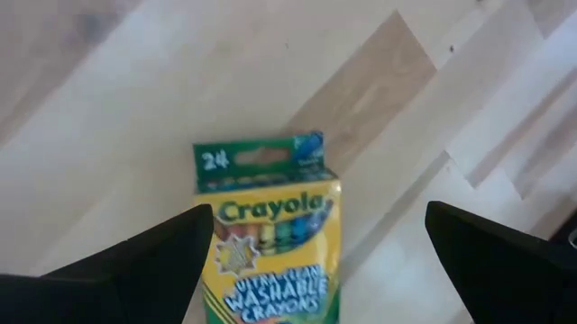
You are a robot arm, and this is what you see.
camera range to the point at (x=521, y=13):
18.3 cm.
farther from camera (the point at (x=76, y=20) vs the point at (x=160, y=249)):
The point at (x=76, y=20).
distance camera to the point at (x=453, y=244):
9.1 cm.
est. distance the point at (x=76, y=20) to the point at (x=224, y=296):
13.9 cm.
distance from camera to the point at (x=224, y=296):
13.8 cm.
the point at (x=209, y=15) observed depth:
13.6 cm.
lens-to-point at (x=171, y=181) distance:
14.8 cm.
